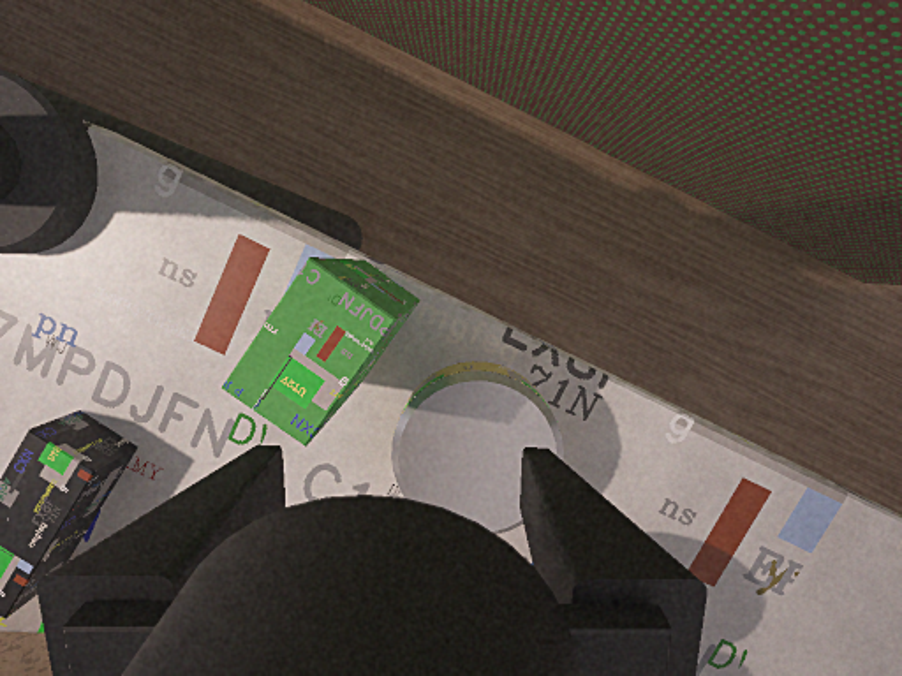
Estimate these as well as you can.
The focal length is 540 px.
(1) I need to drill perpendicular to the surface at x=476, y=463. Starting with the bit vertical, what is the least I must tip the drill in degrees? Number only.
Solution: 0
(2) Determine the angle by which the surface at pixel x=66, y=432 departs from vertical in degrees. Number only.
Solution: 0
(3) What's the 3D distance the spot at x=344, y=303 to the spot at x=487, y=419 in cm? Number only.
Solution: 10.6
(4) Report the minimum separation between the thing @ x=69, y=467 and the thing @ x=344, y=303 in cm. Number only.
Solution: 11.3
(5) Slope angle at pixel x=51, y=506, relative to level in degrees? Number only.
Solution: 0
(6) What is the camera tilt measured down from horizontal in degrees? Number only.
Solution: 82
